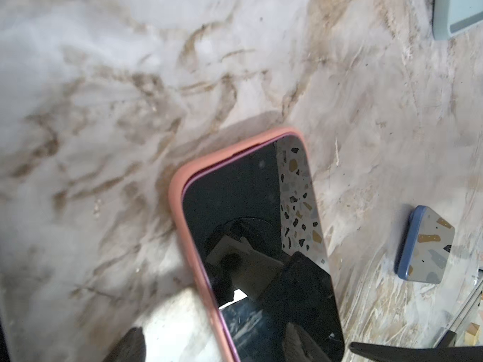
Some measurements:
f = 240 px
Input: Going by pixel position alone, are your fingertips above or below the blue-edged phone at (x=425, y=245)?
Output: Below
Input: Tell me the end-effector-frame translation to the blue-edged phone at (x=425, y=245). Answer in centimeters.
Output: 21.5 right, then 5.4 down, then 13.6 forward
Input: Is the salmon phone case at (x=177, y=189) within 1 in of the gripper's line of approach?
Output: No
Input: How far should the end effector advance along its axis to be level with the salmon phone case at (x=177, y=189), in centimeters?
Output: 2.5
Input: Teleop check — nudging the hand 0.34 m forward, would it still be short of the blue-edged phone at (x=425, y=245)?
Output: No
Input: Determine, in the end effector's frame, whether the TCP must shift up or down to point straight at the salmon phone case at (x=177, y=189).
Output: up
